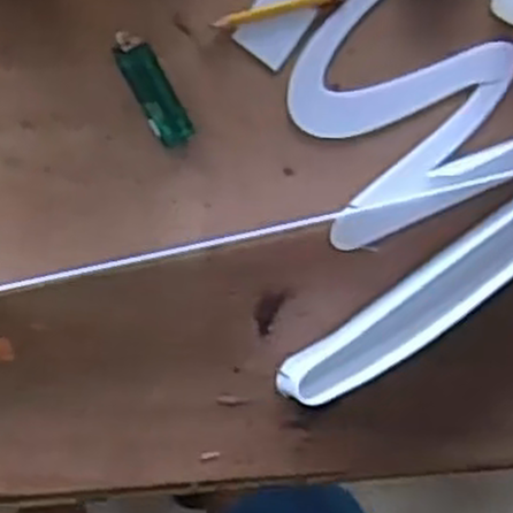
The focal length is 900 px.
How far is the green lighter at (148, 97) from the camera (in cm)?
59.3
